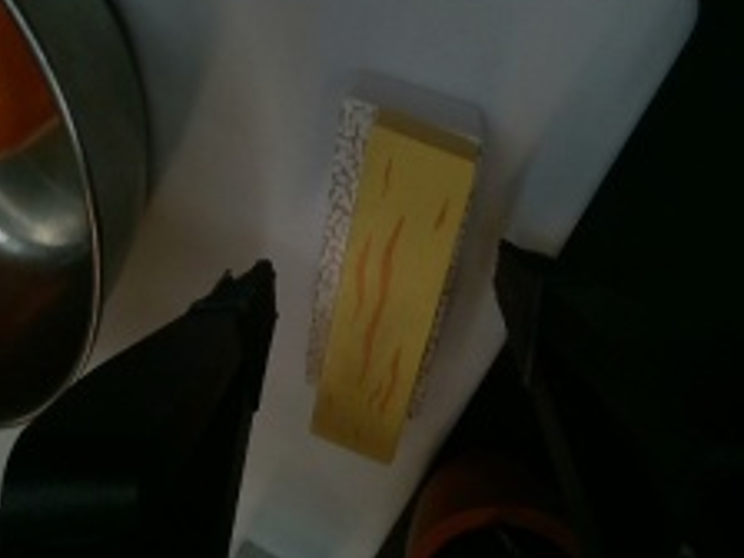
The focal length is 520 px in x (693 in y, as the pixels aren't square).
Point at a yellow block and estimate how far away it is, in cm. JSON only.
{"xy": [416, 184], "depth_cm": 13.2}
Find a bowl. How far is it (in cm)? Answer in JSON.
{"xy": [41, 161], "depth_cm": 17.6}
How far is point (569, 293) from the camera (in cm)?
11.0
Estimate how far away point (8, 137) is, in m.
0.132
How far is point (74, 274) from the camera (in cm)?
17.6
